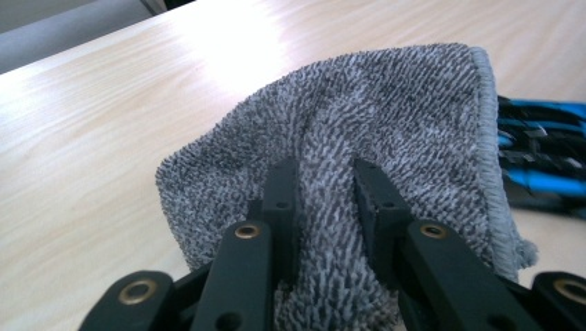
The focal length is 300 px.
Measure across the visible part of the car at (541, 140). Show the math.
Real size ≈ 6.1 cm
Opposite edges: (541, 101), (541, 210)
Size in the image = 210 - 101 = 109 px
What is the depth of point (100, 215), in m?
0.179
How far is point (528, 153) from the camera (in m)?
0.152
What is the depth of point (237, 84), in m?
0.233
